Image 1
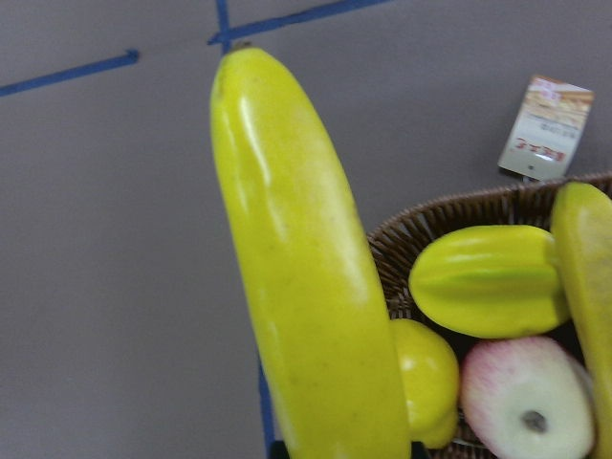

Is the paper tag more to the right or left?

right

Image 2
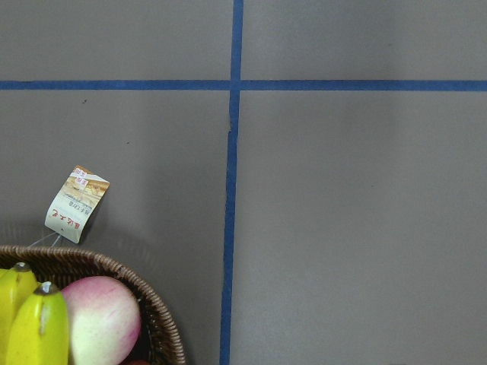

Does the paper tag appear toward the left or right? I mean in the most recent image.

left

